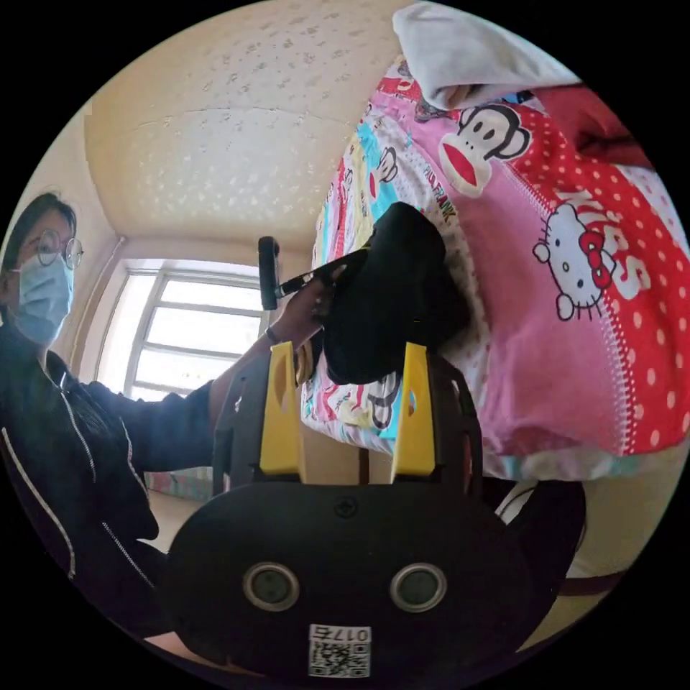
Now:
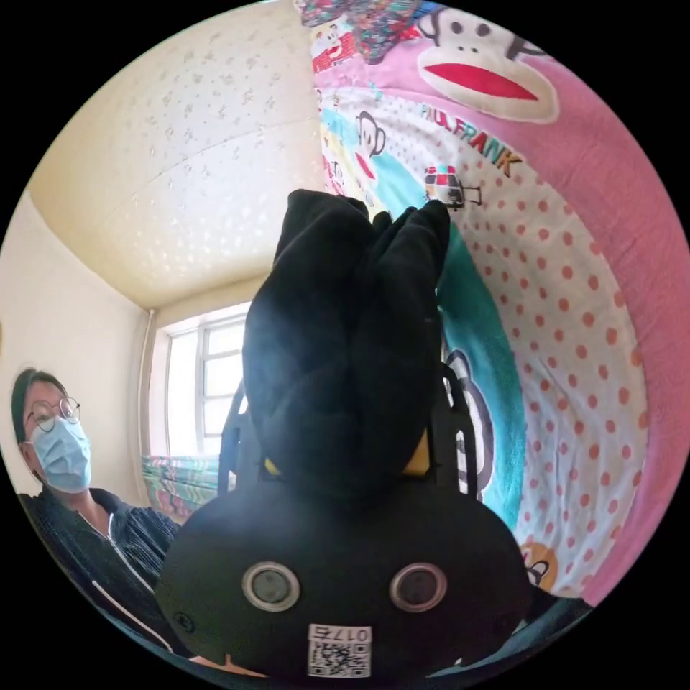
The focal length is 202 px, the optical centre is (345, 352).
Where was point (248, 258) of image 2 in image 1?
[232, 220]
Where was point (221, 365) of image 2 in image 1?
[169, 315]
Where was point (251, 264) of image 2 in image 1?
[233, 227]
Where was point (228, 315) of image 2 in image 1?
[191, 268]
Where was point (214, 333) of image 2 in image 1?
[172, 281]
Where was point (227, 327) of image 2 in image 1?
[186, 279]
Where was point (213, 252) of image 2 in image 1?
[204, 202]
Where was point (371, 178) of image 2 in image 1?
[373, 196]
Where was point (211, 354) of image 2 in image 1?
[163, 301]
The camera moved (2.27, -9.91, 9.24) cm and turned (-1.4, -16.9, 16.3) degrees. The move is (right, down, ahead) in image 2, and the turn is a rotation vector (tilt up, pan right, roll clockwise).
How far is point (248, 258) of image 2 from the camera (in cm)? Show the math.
Match in image 1: (232, 220)
Lens distortion: too large to triangulate
Depth by eye: about 146.1 cm
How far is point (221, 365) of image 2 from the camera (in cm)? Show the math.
Match in image 1: (169, 315)
Lens distortion: too large to triangulate
Depth by eye: about 164.1 cm
